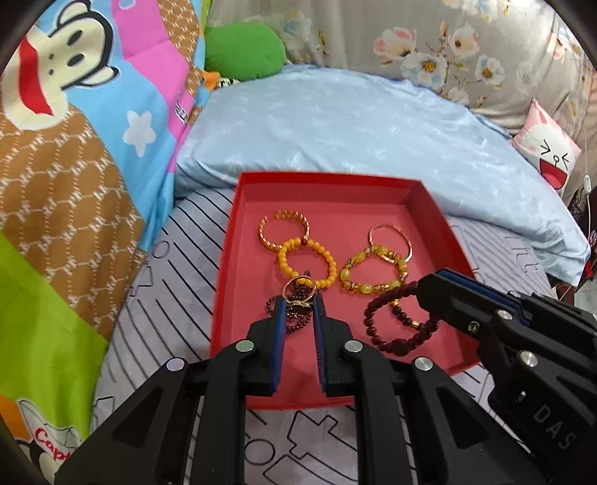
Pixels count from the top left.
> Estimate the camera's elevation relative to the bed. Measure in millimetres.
200 mm
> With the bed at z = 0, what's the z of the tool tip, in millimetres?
77 mm
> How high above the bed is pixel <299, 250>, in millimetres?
0 mm
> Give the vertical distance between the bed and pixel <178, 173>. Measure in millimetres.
21 mm
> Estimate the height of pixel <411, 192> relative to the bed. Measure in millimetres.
27 mm
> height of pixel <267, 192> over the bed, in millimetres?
19 mm
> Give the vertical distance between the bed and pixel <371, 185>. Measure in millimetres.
32 mm
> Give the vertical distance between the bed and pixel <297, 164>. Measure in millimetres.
36 mm
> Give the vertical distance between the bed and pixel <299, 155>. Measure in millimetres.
39 mm
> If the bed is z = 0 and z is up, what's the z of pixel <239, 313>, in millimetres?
0 mm
